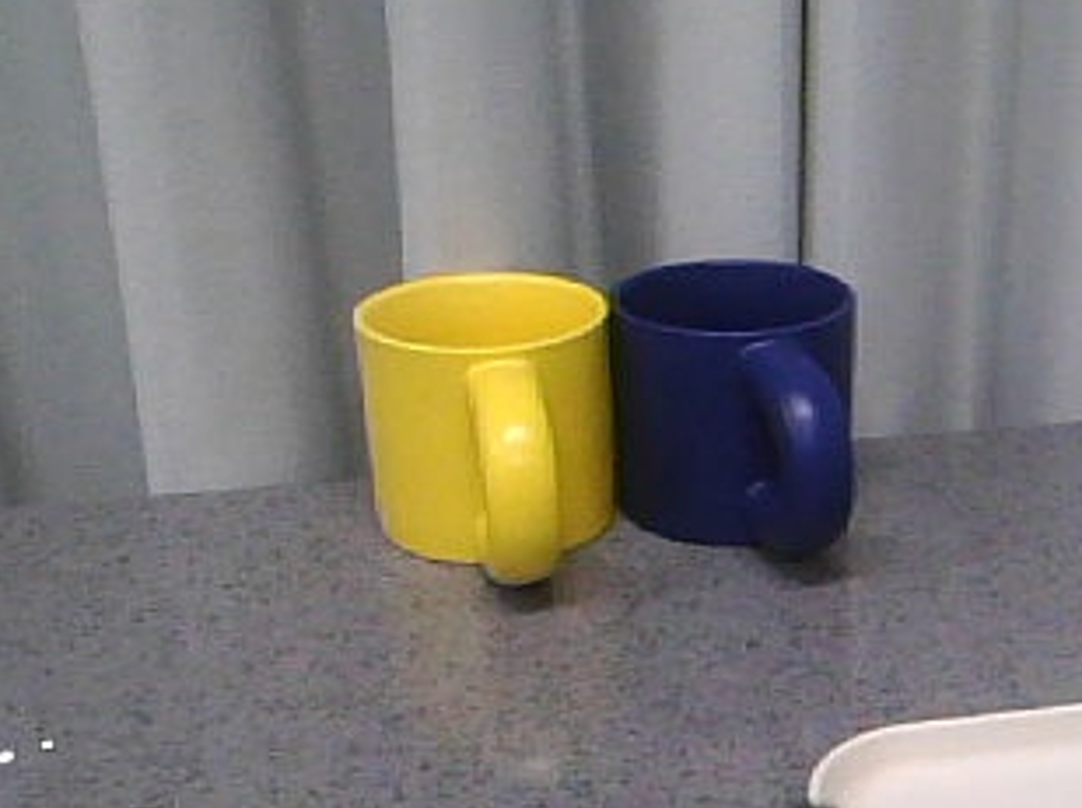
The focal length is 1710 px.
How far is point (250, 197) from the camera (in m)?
0.625
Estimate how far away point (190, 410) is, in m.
0.648
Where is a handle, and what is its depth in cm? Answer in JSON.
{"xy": [519, 536], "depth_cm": 55.3}
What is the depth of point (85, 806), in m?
0.472
